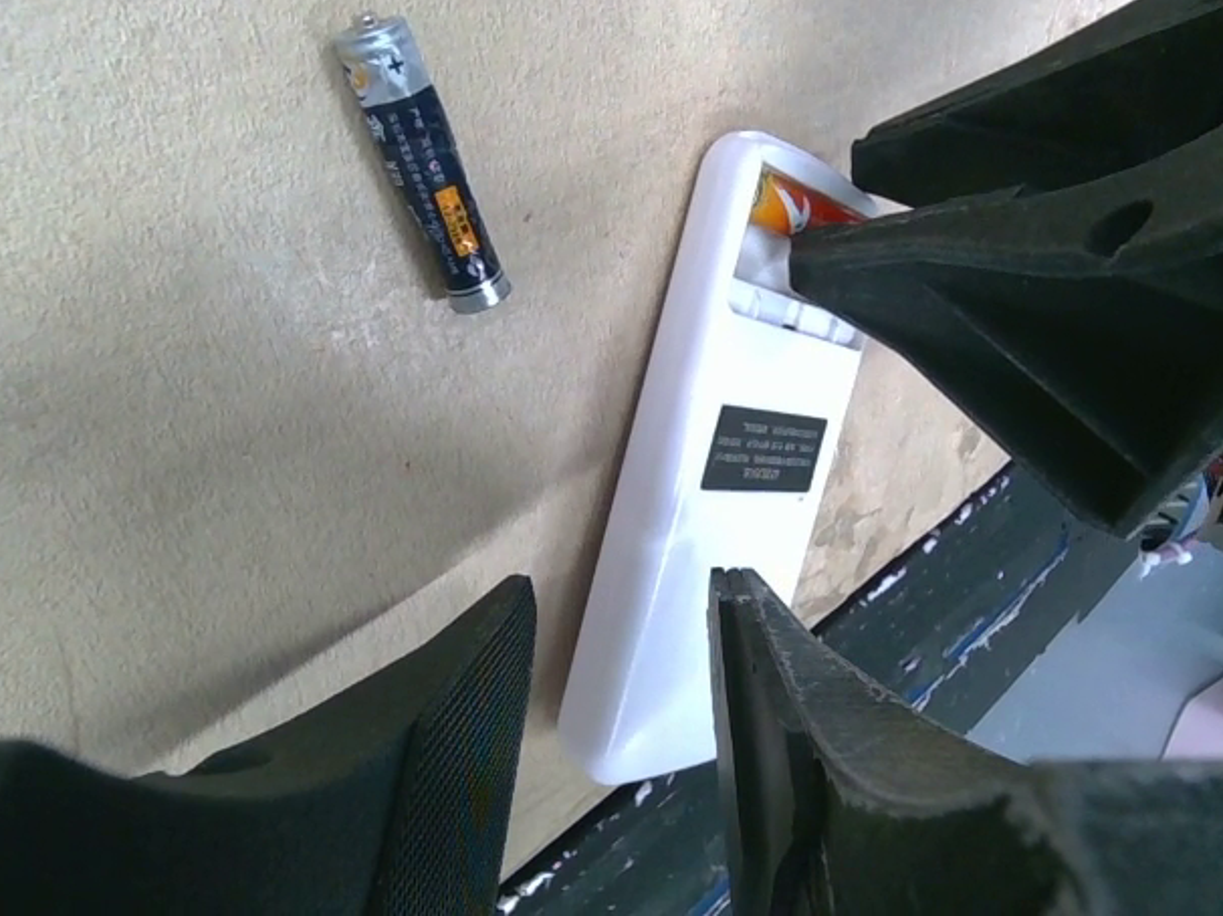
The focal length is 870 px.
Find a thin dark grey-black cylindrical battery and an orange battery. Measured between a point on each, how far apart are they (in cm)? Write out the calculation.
Thin dark grey-black cylindrical battery: at (378, 53), depth: about 11.1 cm
Orange battery: at (794, 208), depth: about 16.8 cm
Gap in the image plane: about 6.1 cm
Depth gap = 16.8 - 11.1 = 5.7 cm
Straight-line distance = sqrt(gap in the image plane^2 + depth gap^2) = sqrt(6.1^2 + 5.7^2) = 8.3 cm
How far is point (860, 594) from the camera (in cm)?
26.9
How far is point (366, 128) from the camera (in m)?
0.122
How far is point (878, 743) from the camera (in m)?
0.076
